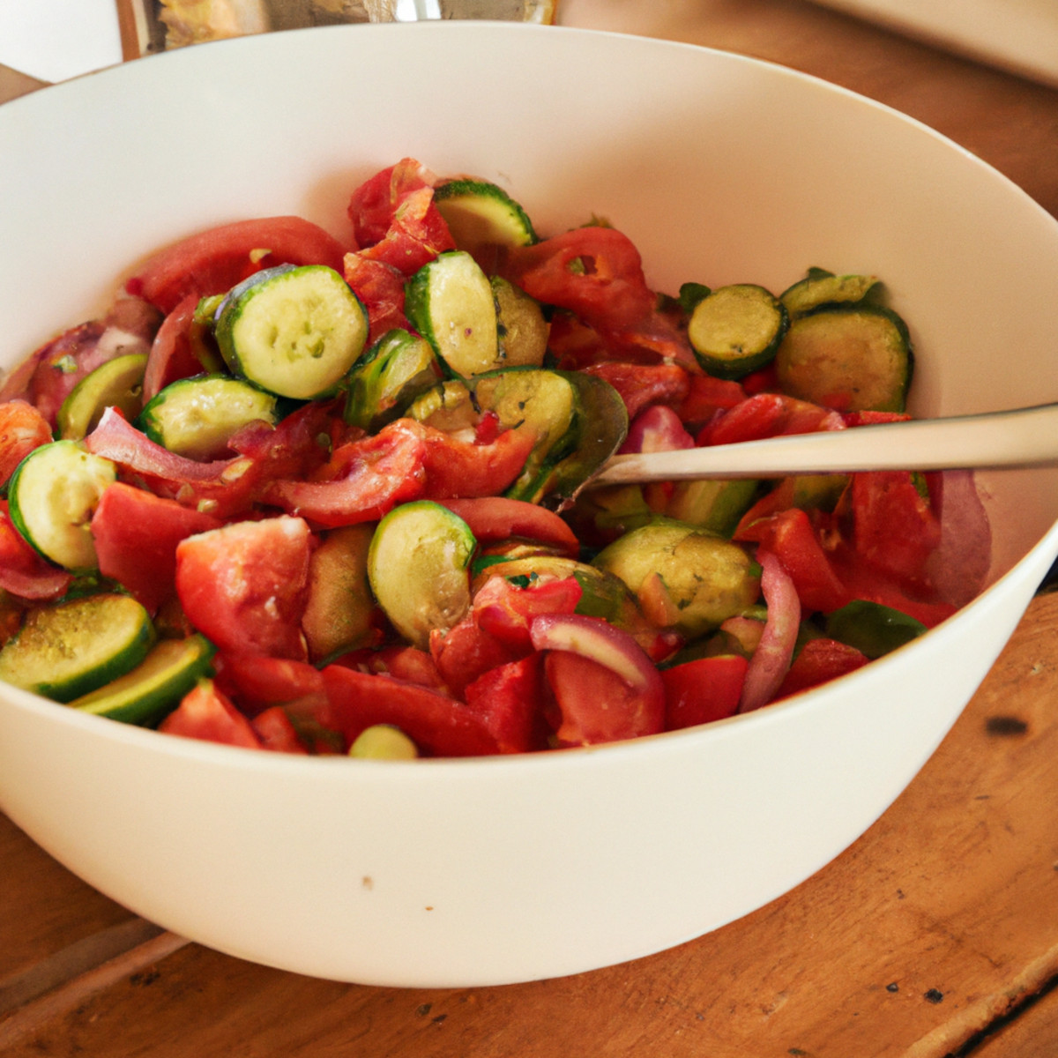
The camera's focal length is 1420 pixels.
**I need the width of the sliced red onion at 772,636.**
0.8cm

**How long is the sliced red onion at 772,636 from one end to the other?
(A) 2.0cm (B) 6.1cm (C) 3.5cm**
C

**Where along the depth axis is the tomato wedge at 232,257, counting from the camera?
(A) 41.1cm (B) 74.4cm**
A

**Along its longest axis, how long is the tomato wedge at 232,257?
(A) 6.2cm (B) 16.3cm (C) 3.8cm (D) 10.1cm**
A

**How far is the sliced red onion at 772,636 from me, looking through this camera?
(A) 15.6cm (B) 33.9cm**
B

